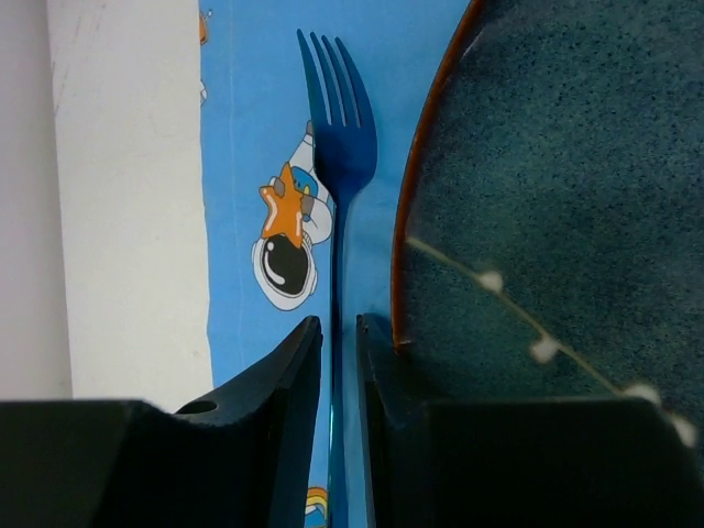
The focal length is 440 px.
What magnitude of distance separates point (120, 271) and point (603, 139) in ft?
1.046

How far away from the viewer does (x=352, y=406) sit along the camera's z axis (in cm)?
16.3

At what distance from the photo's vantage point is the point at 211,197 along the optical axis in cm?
22.2

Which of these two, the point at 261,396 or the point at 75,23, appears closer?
the point at 261,396

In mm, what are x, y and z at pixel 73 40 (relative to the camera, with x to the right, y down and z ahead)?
(-232, -187, 354)

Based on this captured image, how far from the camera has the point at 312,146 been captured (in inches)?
6.44

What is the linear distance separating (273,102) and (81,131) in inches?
10.17

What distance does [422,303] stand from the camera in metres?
0.118

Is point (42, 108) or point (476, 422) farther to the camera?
point (42, 108)

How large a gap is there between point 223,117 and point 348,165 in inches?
3.61

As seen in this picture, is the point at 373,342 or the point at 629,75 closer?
the point at 629,75

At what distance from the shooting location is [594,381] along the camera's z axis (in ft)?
0.316

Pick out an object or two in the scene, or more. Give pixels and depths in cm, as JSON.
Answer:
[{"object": "metallic blue fork", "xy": [339, 154], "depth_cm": 15.4}, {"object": "round dark teal speckled plate", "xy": [550, 198], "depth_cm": 9.8}]

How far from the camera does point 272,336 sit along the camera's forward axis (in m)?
0.195

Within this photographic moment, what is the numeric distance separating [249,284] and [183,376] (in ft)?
0.309

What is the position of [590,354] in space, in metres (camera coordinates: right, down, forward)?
(0.053, 0.020, 0.096)

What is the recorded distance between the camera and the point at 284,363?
98mm

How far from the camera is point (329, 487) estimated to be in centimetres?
17.2
